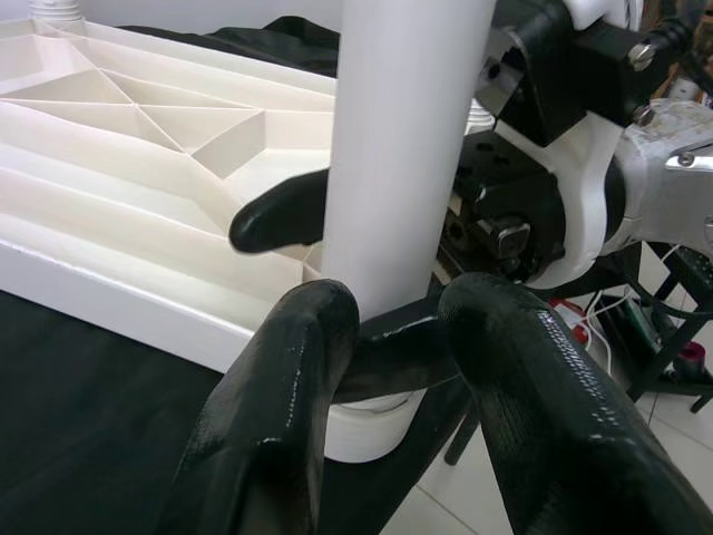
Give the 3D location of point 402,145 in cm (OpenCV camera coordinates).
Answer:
(0.9, -3.0, 11.4)

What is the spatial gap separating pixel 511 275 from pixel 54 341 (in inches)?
8.70

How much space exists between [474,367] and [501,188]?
0.256 feet

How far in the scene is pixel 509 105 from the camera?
0.13 meters

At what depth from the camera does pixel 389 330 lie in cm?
11.1

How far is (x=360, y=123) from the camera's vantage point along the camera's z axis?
0.375 feet

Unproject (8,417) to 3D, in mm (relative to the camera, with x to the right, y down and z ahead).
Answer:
(-155, 65, 195)

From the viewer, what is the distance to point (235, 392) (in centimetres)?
6.1

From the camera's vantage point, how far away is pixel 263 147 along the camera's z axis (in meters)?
0.36

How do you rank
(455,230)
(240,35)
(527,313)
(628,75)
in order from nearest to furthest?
(527,313), (628,75), (455,230), (240,35)

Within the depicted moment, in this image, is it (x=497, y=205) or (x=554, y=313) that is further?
(x=497, y=205)

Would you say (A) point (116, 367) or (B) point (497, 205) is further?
(A) point (116, 367)

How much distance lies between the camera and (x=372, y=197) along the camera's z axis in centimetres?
12.2

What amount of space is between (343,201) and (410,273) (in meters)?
0.03

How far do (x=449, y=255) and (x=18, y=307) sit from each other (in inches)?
9.01

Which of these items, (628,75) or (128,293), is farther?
(128,293)

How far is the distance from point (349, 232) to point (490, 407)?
69 millimetres

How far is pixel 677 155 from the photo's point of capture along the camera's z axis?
17.7 cm

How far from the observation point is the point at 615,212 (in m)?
0.18

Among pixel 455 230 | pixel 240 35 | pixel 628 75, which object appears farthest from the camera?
pixel 240 35

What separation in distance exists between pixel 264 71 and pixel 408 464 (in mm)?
354

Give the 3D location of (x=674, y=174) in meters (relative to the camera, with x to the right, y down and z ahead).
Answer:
(0.120, -0.036, 0.178)

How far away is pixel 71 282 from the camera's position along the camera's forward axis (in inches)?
8.47
